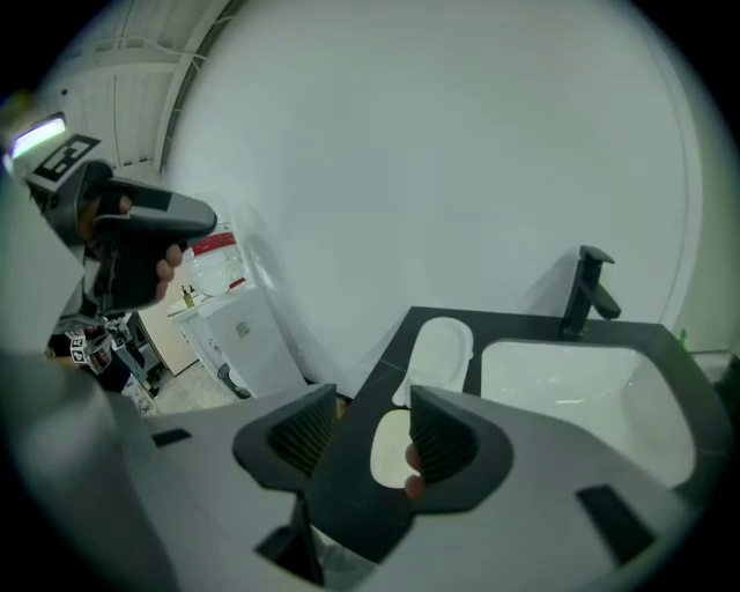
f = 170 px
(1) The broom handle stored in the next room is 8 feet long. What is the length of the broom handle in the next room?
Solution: The broom handle is 8 feet long.
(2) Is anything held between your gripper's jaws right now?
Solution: No, your gripper's jaws are open with nothing held between them.
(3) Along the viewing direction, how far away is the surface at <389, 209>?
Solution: about 15.2in
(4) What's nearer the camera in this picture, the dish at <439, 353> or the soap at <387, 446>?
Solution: the soap
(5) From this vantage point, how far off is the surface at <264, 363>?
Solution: about 28.3in
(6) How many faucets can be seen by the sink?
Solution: One faucet.
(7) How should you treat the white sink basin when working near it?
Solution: Move gently and avoid knocking it.
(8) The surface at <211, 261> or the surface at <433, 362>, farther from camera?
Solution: the surface at <211, 261>
